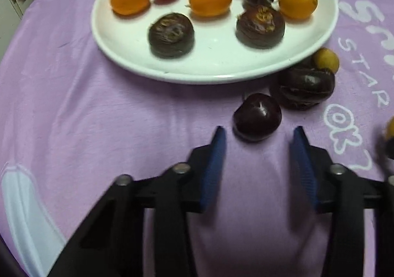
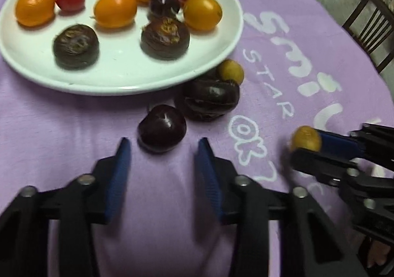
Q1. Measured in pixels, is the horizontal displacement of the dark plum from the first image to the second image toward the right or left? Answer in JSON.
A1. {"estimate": "left"}

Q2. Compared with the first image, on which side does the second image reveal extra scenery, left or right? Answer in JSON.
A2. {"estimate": "right"}

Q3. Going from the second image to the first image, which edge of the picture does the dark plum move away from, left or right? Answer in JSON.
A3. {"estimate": "left"}

